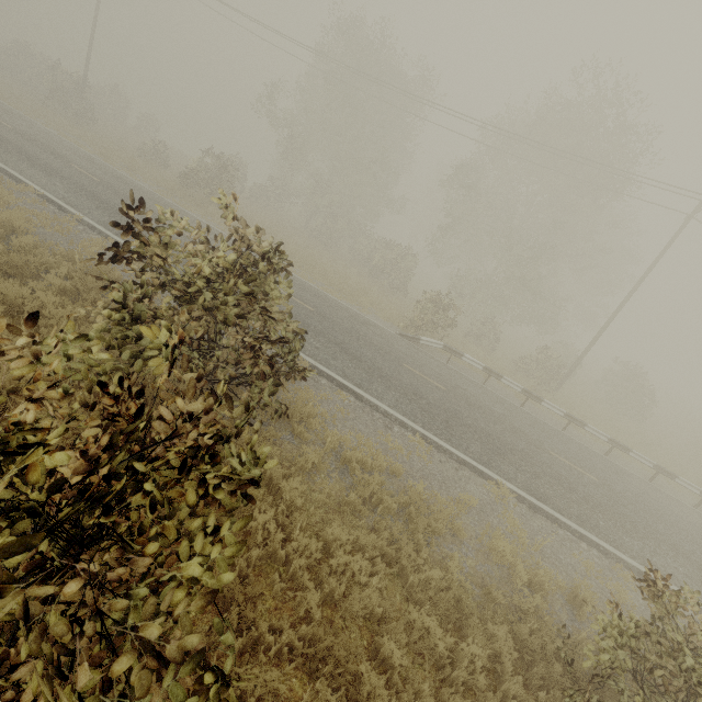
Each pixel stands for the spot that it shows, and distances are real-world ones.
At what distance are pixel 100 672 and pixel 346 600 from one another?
3.75 meters

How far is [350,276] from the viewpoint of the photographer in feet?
78.1

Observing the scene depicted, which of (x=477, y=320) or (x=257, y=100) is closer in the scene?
(x=477, y=320)

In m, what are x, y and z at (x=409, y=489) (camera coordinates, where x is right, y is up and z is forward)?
(1.21, -2.86, 7.25)

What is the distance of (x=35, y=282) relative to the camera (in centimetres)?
729

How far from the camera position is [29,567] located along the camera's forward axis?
6.98 ft

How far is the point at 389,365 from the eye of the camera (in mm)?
12398

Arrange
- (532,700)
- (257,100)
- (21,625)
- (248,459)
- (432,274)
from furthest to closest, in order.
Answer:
(432,274), (257,100), (532,700), (248,459), (21,625)

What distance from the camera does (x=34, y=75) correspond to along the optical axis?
2998 centimetres

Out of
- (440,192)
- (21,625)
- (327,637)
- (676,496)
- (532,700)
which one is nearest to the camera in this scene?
(21,625)

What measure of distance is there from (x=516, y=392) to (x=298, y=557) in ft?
49.4

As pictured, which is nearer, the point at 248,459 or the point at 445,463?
the point at 248,459

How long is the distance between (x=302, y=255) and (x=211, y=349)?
17.6m

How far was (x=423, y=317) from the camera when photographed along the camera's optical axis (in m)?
17.0

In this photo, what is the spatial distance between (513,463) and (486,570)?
14.7 feet

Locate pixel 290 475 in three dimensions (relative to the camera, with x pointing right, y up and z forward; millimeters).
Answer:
(-1103, -2256, 6359)

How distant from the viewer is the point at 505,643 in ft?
16.6

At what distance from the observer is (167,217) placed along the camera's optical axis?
4.99m

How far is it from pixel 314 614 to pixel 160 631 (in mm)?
3352

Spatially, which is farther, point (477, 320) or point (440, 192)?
point (440, 192)

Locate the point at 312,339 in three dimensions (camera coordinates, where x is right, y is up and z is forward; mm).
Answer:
(-1265, 374, 11406)

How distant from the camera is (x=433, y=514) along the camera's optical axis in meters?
6.92

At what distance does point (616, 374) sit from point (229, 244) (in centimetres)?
3141
